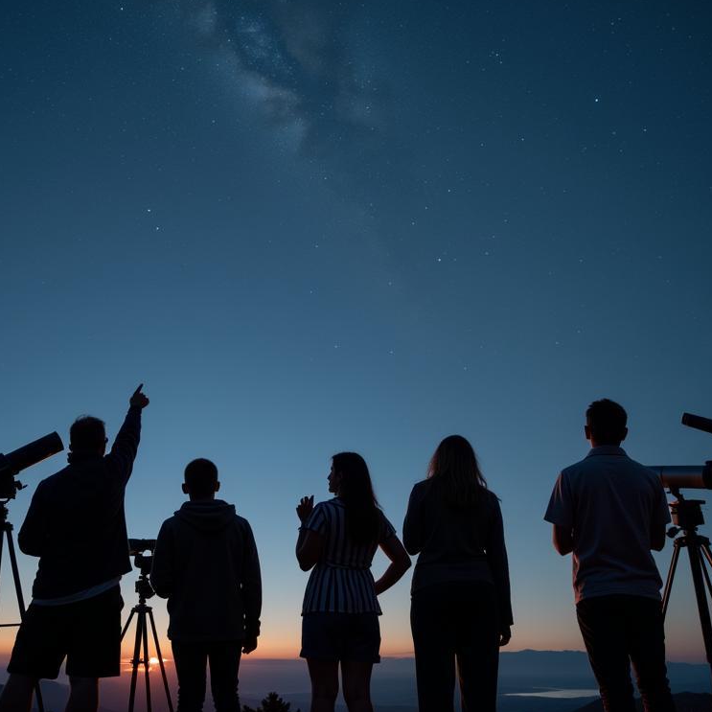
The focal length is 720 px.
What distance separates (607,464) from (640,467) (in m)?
0.22

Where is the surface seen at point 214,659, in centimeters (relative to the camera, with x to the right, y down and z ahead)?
(-94, 199, 482)

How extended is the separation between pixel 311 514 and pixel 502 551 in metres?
1.31

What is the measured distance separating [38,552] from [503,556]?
2895mm

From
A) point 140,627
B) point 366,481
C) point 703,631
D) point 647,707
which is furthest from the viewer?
point 140,627

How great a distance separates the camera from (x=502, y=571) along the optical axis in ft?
14.5

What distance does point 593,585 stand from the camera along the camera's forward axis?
423cm

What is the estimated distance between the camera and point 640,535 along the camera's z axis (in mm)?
4271

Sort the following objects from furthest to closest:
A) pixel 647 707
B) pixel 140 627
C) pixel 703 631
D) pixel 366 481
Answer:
1. pixel 140 627
2. pixel 703 631
3. pixel 366 481
4. pixel 647 707

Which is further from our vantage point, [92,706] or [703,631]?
[703,631]

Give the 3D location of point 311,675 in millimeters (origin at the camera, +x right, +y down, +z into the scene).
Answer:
(-281, 1998, 4621)

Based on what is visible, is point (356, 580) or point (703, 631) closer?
point (356, 580)

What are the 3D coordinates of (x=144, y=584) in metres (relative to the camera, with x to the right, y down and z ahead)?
(-2.32, 2.49, 7.92)

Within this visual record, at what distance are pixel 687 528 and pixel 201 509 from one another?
461 cm

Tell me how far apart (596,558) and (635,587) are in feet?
0.81

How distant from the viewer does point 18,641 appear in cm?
441

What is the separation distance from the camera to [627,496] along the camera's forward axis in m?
4.35

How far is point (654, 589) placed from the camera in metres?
4.21

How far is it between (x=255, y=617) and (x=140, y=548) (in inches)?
85.2

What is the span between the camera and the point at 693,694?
27.4 meters

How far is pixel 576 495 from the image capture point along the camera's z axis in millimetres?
4437

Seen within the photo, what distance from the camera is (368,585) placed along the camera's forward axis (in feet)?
16.0

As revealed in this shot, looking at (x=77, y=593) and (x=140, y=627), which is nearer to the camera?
(x=77, y=593)
